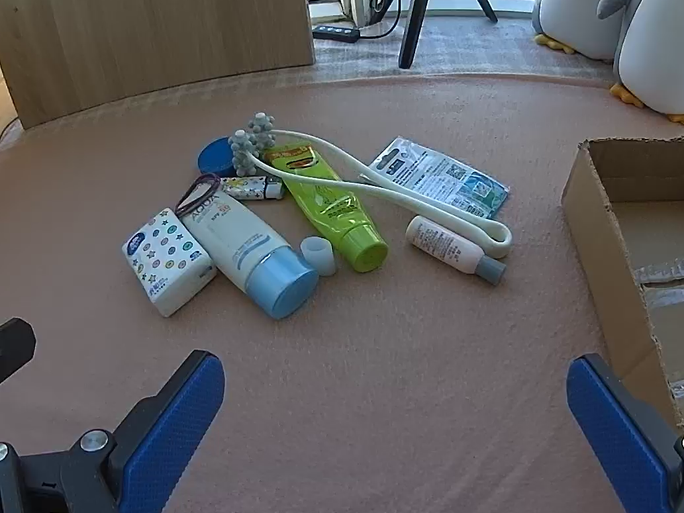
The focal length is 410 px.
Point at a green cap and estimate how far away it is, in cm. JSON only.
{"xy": [363, 247], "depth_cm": 26.4}
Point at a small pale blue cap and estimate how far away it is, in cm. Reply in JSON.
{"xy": [283, 280], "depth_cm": 24.8}
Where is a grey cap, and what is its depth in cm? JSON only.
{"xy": [488, 269], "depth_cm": 26.2}
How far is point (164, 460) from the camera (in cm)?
7.0
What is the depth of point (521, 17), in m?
0.527
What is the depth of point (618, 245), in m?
0.210
